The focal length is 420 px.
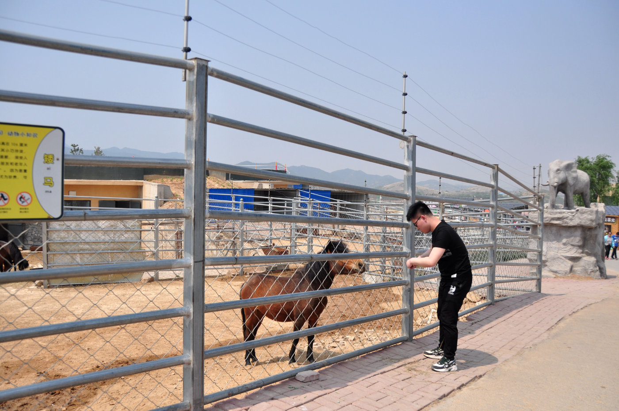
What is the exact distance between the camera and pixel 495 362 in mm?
3777

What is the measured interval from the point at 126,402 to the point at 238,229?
6787mm

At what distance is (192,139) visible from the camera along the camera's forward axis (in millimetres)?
2432

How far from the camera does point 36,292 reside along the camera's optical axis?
891cm

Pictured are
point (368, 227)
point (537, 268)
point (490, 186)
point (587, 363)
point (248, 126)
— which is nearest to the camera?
point (248, 126)

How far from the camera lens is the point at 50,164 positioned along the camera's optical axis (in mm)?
1964

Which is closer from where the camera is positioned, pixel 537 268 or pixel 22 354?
pixel 22 354

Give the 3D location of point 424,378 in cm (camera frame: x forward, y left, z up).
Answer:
(333, -91, -137)

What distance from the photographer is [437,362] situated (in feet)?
11.7

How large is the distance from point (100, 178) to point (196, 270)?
26242mm

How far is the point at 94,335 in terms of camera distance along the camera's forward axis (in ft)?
20.0

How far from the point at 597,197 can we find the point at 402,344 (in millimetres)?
54429

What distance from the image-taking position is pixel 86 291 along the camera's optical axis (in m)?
8.56

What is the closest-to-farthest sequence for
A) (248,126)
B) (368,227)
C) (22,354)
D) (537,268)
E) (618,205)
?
(248,126), (22,354), (537,268), (368,227), (618,205)

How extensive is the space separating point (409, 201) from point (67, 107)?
10.5 feet

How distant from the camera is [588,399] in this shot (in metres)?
3.04

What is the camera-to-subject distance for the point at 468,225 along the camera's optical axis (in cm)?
545

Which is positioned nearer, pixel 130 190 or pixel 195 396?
pixel 195 396

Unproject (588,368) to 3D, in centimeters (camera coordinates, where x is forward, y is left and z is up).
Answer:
(370, -245, -143)

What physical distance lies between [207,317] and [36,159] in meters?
5.33

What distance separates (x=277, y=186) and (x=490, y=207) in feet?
79.0

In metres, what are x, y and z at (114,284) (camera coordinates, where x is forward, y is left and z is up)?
(9.45, 4.39, -1.78)

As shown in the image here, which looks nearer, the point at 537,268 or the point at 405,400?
the point at 405,400
